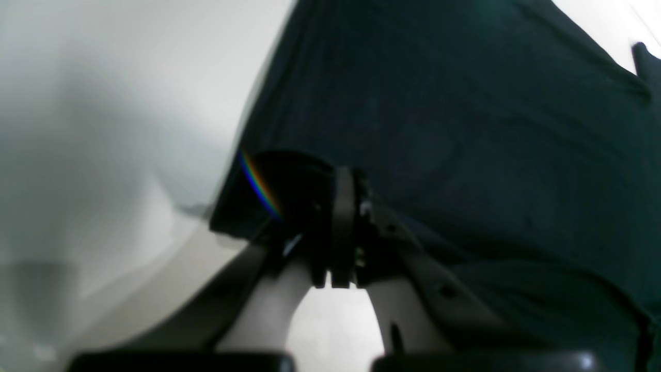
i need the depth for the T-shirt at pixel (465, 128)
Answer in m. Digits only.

0.247

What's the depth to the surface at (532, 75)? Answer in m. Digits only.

0.286

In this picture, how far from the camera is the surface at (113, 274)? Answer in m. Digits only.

0.153

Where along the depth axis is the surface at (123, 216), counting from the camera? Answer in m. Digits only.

0.159

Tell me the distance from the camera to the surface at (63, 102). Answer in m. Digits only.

0.160

